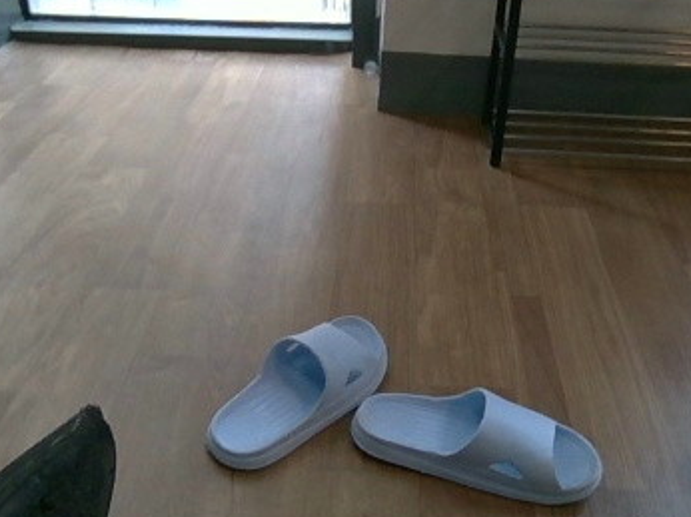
How far away does the spot at 32,240 sit from the point where this was shot? Use metres. Format: JSON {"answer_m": 1.10}
Tell me if the spot at 142,74 is farther away than the spot at 188,416. Format: JSON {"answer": true}
From the camera's point of view, which is nearer: the spot at 194,304 or the spot at 410,136? Format: JSON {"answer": "spot at 194,304"}
Say the depth of the spot at 548,168. Use metres. Format: JSON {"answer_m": 1.28}
What's the z-distance of the spot at 70,98 from the camera? Use metres. Format: JSON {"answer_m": 1.57}
Roughly how far is the spot at 142,74 from the spot at 70,98 in the actual scene? Use metres. Format: JSON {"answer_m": 0.18}
